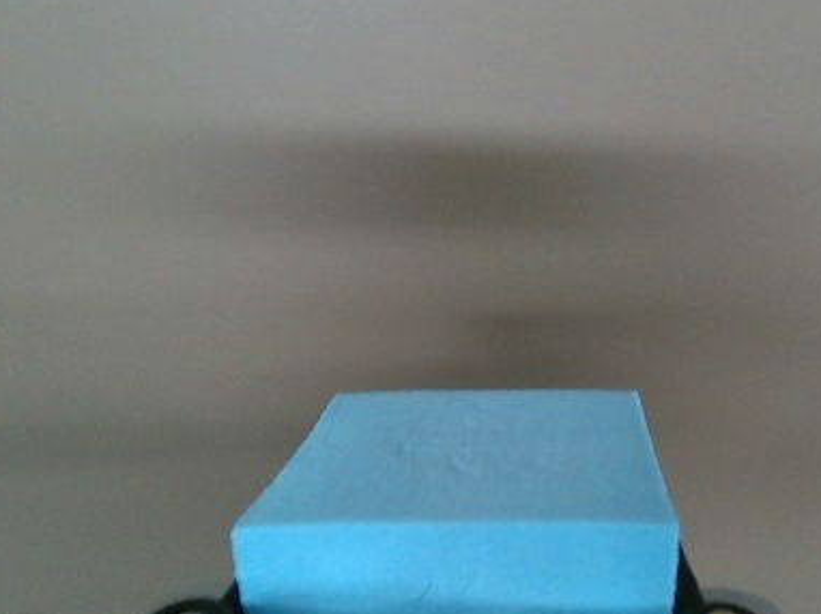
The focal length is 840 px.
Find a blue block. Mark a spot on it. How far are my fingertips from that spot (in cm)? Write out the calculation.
Where the fingertips would meet: at (478, 540), depth: about 16.4 cm
Blue block: at (454, 561), depth: about 11.3 cm
Ahead = object depth - fingertip depth = 11.3 - 16.4 = -5.1 cm
Right of the fingertips: about 0.0 cm
Down from the fingertips: about -1.6 cm
Straight-line distance = sqrt(ahead^2 + right^2 + down^2) = sqrt((-5.1)^2 + 0.0^2 + (-1.6)^2) = 5.3 cm
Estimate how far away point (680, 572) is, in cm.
12.7
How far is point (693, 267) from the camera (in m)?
0.303
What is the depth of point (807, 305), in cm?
31.4
